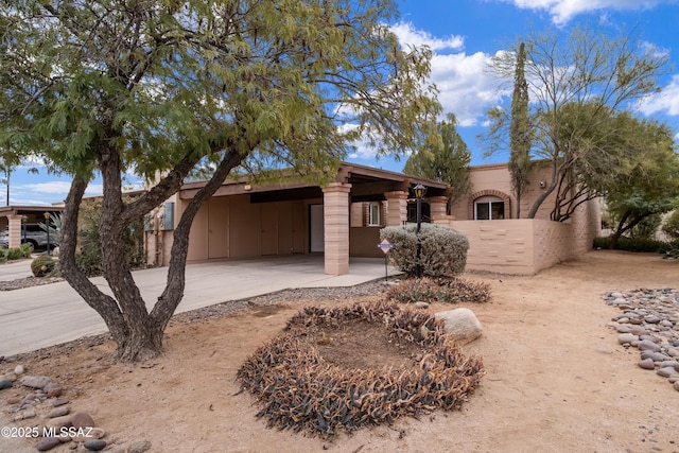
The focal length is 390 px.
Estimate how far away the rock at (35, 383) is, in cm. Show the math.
Endpoints: (20, 379), (51, 381)
Actual span ≈ 25.1 cm
Span in pixels = √((51 - 20)² + (381 - 379)²) = 31 px
Depth = focal length · actual span / span in pixels = 390 · 25.1 / 31 = 315.8 cm
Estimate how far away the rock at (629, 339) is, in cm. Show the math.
Endpoints: (617, 339), (639, 338)
Actual span ≈ 22.1 cm
Span in pixels = √((639 - 617)² + (339 - 338)²) = 22 px
Depth = focal length · actual span / span in pixels = 390 · 22.1 / 22 = 391.8 cm
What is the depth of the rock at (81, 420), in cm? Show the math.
Endpoints: (70, 420), (94, 420)
Actual span ≈ 15.2 cm
Span in pixels = 94 - 70 = 24 px
Depth = focal length · actual span / span in pixels = 390 · 15.2 / 24 = 247.0 cm
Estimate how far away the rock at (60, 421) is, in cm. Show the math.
Endpoints: (45, 425), (71, 419)
Actual span ≈ 17.0 cm
Span in pixels = √((71 - 45)² + (425 - 419)²) = 27 px
Depth = focal length · actual span / span in pixels = 390 · 17.0 / 27 = 245.6 cm
